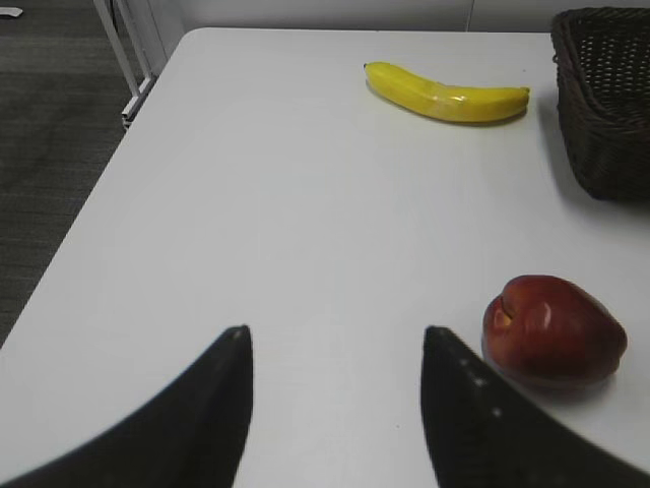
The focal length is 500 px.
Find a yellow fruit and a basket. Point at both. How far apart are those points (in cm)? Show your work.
Yellow fruit: pixel (428, 97), depth ≈ 49.3 cm
Basket: pixel (601, 45), depth ≈ 48.0 cm
Difference across the image ≈ 16.8 cm
Depth difference = 49.3 - 48.0 = 1.3 cm
Total distance = sqrt(difference across the image^2 + depth difference^2) = sqrt(16.8^2 + 1.3^2) = 16.9 cm
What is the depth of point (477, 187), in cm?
44.2
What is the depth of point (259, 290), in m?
0.390
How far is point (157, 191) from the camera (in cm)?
46.8
